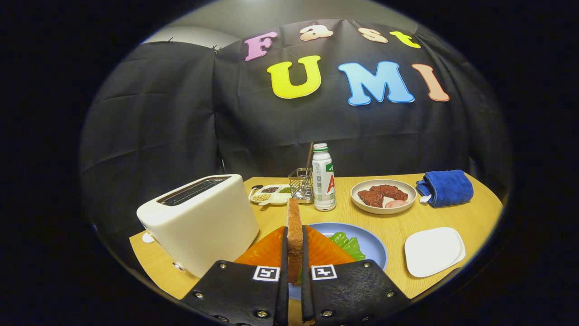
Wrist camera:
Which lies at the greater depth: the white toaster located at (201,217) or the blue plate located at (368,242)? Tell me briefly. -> I'd go with the blue plate.
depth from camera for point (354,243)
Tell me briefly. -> Roughly 201 mm.
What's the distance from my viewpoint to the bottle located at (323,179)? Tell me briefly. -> 368 mm.
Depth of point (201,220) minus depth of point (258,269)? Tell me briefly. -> I'd say 91 mm.
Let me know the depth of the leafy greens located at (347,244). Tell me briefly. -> Roughly 202 mm from the viewpoint.
